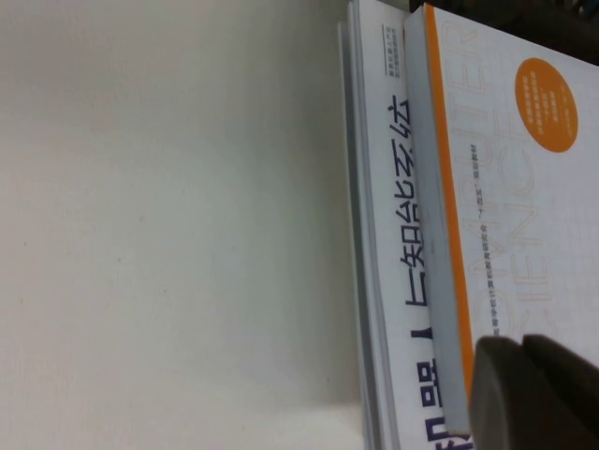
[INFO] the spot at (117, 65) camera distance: 11 inches
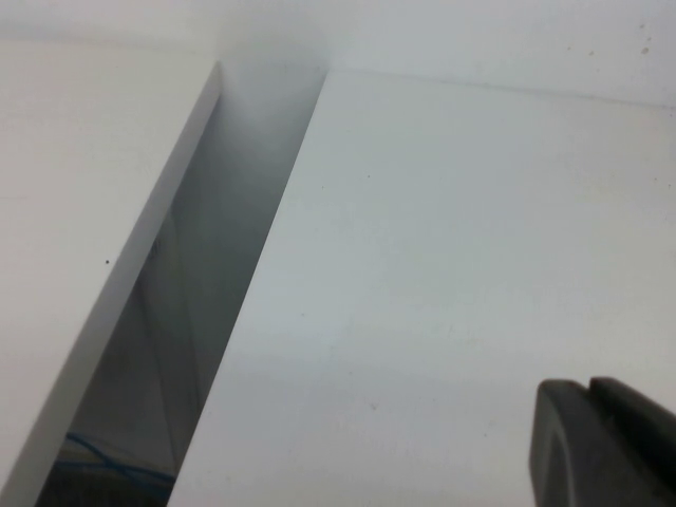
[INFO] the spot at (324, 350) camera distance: 12 inches
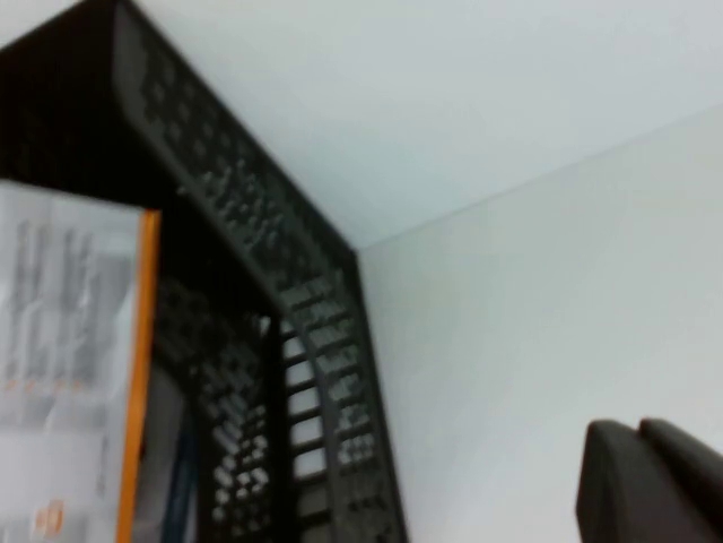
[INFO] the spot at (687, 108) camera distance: 19 inches
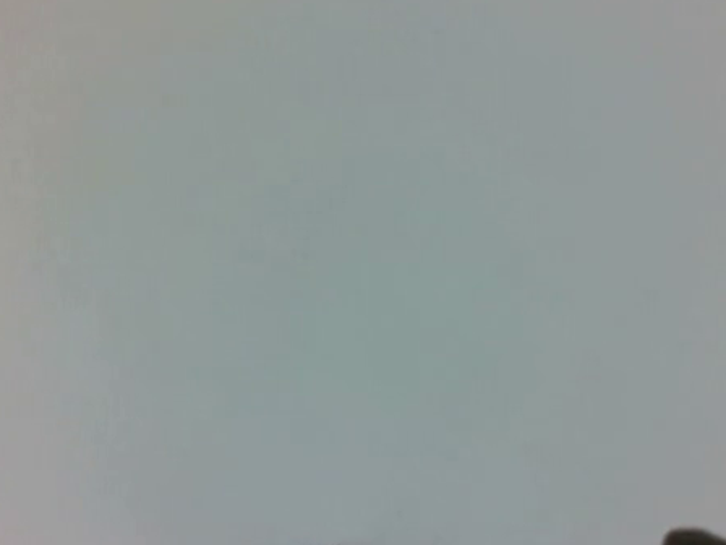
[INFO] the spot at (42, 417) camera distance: 26 inches
